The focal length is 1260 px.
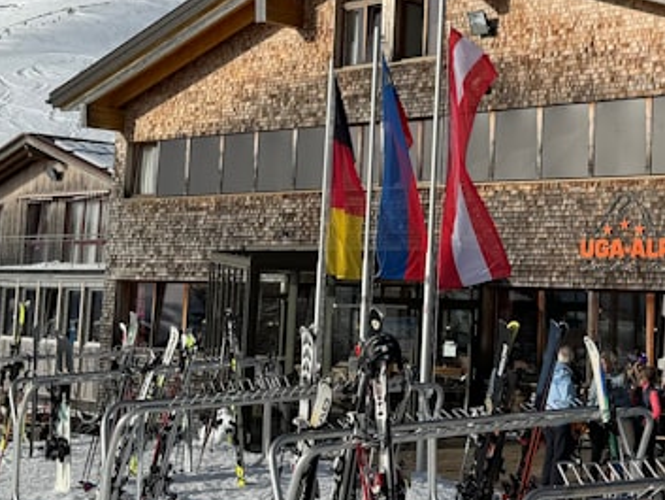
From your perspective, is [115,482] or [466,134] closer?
[115,482]

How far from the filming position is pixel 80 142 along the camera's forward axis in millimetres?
33804

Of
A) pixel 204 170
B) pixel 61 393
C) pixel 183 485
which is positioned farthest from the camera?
pixel 204 170

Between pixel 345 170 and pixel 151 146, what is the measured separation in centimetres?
1121

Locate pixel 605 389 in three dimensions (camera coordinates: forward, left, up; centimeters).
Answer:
(854, -187, -96)

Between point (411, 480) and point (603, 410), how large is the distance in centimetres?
649

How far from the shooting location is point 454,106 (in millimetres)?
15477

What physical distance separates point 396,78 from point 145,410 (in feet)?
39.3

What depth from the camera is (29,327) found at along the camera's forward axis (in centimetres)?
3294

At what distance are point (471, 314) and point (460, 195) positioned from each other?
578 centimetres

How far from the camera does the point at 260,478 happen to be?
1548cm

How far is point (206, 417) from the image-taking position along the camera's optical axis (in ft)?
61.6

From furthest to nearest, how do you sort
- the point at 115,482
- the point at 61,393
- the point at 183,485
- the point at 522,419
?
the point at 61,393 > the point at 183,485 > the point at 115,482 > the point at 522,419

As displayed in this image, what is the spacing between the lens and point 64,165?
32899 millimetres

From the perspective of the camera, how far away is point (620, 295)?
1848 cm

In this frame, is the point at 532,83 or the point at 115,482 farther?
the point at 532,83

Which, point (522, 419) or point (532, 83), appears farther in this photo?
point (532, 83)

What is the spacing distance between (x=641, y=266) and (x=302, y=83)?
8409 mm

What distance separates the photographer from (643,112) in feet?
59.1

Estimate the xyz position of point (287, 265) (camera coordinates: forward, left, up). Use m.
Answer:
(21.48, 0.72, -0.24)

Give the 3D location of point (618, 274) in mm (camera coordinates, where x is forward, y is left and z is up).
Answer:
(18143, -4183, -380)

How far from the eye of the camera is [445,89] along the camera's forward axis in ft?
68.9

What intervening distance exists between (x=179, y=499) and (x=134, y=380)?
5.70 feet
